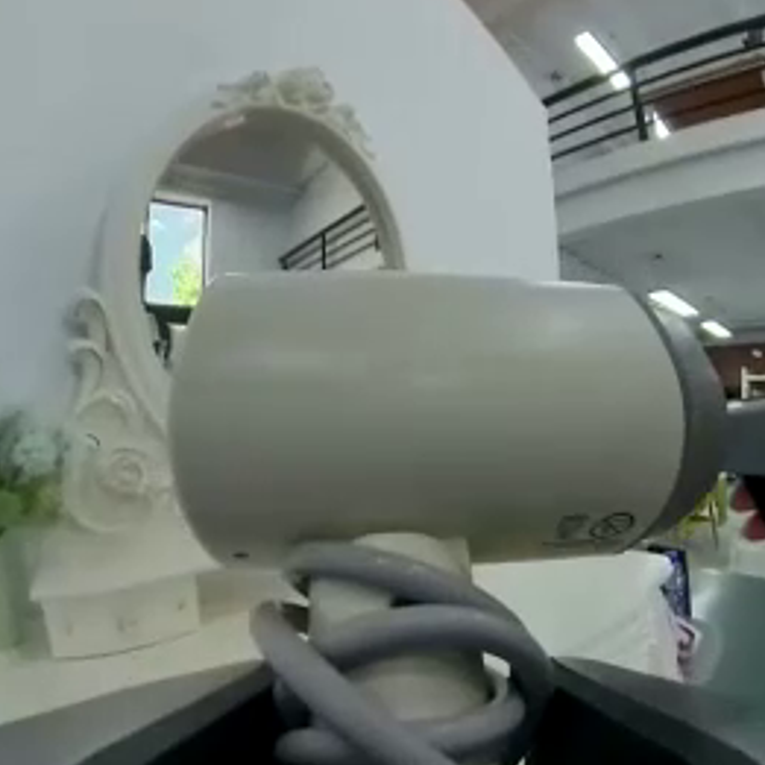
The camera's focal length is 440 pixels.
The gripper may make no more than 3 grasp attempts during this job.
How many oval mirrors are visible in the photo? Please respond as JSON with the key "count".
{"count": 1}
Would the barrel located at (444, 417) go between two walls 100 millimetres apart? Return a boolean.
True
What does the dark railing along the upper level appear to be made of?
The railing appears to be made of metal.
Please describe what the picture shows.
The picture shows a close view of a light-coloured hair dryer with a grey cord wrapped around its handle, held between dark gripper jaws in front of an ornate white mirror, with an upper level and ceiling lights in the background.
distance camera the barrel located at (444, 417)
75 millimetres
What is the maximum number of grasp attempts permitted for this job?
3 grasp attempts
